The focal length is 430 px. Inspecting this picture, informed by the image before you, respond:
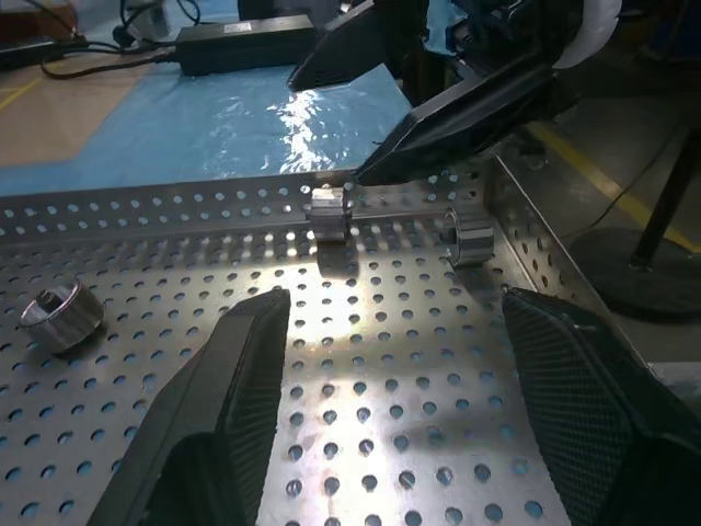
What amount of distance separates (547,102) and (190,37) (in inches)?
24.19

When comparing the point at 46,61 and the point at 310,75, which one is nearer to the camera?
the point at 310,75

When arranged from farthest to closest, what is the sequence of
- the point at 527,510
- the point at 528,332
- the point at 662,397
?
the point at 527,510
the point at 528,332
the point at 662,397

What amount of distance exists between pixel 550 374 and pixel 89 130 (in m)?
0.553

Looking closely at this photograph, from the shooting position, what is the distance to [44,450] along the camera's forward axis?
0.187 meters

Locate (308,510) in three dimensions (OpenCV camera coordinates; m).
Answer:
(-0.015, 0.091, 0.161)

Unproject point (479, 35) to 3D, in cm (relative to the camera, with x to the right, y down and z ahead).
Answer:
(5.5, -9.8, 17.9)

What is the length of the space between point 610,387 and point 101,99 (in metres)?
0.674

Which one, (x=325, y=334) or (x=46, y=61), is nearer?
(x=325, y=334)

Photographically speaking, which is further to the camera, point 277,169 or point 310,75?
point 277,169

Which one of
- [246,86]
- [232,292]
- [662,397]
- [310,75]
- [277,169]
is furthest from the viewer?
[246,86]

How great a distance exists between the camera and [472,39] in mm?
184

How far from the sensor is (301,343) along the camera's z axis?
0.742ft

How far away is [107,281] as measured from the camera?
27.5 centimetres

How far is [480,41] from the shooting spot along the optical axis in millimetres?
180

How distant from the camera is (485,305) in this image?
0.767 ft

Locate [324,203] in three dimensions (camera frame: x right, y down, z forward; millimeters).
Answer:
(-15, -40, 274)

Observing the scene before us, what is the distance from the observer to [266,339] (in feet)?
0.271

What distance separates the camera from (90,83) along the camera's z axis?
0.635 meters

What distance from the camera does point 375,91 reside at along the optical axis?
496mm

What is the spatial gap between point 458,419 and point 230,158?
313 mm

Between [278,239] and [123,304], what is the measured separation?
0.103 m
